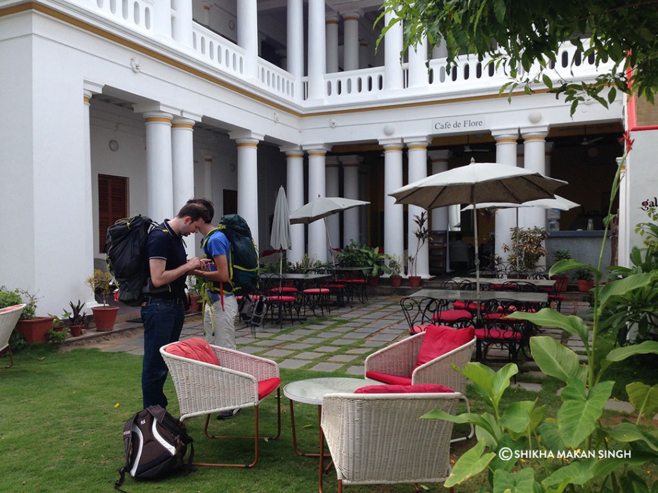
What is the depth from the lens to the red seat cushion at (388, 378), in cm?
417.2
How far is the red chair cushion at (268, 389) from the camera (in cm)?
402.0
